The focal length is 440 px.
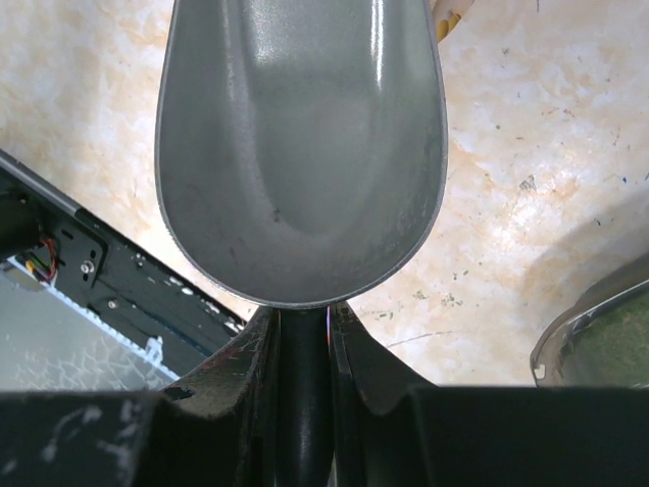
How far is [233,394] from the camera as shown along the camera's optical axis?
0.070 m

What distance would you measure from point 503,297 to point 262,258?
0.289m

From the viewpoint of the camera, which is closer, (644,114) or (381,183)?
(381,183)

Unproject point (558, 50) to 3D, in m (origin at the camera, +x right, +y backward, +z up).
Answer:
(0.154, -0.289, 0.127)

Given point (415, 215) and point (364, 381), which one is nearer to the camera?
point (364, 381)

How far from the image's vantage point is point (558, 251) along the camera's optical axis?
1.114 feet

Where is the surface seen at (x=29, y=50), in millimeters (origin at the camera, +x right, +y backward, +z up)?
(-276, -406, 180)

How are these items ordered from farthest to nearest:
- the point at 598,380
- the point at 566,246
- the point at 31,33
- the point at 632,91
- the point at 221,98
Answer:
1. the point at 31,33
2. the point at 566,246
3. the point at 632,91
4. the point at 598,380
5. the point at 221,98

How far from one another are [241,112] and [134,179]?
0.325m

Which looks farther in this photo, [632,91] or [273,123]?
[632,91]

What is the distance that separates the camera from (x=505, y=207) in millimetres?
338

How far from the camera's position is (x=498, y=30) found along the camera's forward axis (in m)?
0.294

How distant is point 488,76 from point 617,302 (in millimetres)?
172

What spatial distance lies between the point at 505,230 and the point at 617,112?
107 millimetres

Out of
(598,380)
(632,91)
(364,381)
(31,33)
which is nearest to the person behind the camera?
(364,381)

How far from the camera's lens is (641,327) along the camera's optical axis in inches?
10.22

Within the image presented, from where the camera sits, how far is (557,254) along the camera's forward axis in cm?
34.0

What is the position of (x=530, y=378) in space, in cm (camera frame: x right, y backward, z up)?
(18.2, -38.9, -12.0)

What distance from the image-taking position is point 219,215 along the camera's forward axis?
0.441 ft

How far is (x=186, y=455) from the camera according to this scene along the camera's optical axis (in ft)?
0.136

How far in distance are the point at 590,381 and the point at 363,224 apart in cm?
21.9

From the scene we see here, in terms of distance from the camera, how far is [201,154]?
0.440 feet

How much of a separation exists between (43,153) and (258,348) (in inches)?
18.21
